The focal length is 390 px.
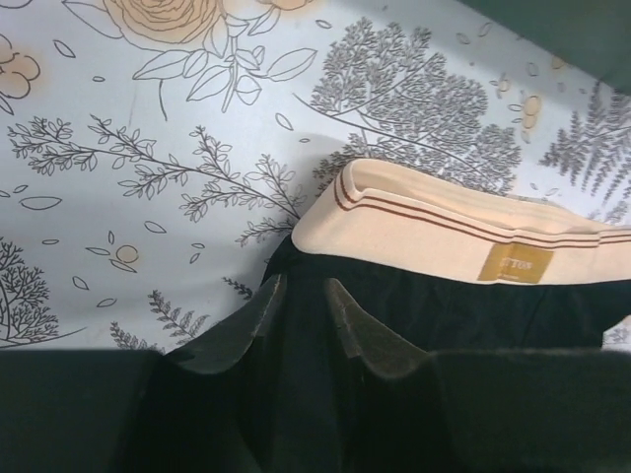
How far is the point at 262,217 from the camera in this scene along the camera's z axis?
6.24 inches

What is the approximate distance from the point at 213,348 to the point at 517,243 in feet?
0.65

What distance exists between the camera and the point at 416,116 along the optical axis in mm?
170

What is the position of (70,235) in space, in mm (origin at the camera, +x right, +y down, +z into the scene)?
(-82, -2, 132)

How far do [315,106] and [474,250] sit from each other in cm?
11.9

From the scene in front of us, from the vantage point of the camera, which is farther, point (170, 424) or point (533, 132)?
point (533, 132)

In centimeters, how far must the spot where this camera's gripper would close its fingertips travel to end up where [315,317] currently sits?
4.6

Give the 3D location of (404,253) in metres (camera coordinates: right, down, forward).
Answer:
(0.047, 0.007, 0.188)

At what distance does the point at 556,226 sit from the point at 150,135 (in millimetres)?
228

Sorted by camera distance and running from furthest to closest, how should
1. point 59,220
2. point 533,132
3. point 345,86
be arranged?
point 533,132 > point 345,86 > point 59,220

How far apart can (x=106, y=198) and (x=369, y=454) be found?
0.382 feet

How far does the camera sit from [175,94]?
12.8 cm

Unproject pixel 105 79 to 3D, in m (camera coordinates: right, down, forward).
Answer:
(-0.063, -0.050, 0.119)

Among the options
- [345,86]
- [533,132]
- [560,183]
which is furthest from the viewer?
[560,183]

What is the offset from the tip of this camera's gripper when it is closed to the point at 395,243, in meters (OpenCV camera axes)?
(0.043, -0.016, 0.033)

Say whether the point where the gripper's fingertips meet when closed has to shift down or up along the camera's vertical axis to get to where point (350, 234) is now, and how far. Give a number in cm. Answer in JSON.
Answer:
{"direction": "up", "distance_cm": 2.1}

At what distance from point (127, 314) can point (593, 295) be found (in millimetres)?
321

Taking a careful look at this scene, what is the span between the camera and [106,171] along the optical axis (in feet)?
0.42

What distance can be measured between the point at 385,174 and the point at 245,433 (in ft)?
0.41

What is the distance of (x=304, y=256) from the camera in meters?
0.17

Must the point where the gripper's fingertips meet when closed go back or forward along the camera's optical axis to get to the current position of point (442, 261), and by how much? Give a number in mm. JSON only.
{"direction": "forward", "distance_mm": 52}

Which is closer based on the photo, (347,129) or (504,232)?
(347,129)

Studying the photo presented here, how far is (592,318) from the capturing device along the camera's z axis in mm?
304

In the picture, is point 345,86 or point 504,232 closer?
point 345,86

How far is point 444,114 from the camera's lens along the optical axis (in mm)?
175

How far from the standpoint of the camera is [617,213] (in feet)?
0.87

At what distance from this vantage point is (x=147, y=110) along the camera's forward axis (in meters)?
0.13
